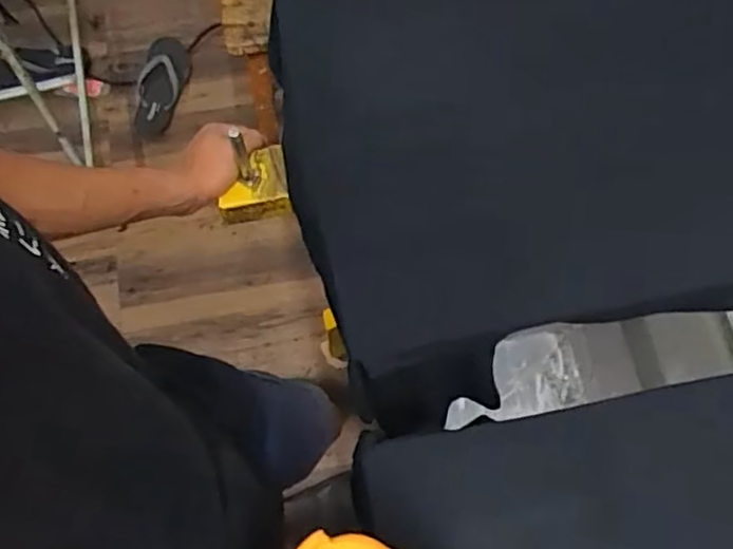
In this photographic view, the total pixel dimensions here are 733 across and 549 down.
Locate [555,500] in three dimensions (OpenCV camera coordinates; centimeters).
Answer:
(14.9, 17.9, 53.6)

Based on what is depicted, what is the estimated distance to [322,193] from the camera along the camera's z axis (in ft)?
2.31

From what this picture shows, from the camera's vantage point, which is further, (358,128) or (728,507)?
(358,128)

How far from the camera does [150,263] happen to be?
4.967 feet

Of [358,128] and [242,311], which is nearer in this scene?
[358,128]

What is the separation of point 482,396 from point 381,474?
218 millimetres

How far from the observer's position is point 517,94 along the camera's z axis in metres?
0.66

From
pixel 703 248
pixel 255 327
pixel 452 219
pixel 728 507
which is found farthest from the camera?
pixel 255 327

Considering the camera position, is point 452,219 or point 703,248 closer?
point 703,248

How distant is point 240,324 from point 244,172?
2.791 feet

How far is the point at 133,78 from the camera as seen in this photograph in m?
1.69

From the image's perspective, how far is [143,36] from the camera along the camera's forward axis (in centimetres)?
176.6

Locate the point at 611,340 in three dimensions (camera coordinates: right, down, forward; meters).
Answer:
(0.483, 0.130, 1.343)

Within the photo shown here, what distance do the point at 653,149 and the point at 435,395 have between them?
1.068 ft

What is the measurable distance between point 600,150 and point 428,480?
0.34 m

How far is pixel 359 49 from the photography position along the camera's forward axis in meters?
0.69

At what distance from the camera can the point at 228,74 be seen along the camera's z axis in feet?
5.44

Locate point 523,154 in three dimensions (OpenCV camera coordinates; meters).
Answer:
(0.155, -0.118, 0.670)

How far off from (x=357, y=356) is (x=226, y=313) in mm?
924

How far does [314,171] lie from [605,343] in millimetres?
863

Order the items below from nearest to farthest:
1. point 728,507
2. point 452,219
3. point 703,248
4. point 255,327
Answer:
point 728,507 < point 703,248 < point 452,219 < point 255,327

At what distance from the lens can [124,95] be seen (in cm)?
165.5

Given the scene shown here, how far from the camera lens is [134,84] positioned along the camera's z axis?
1.67 m
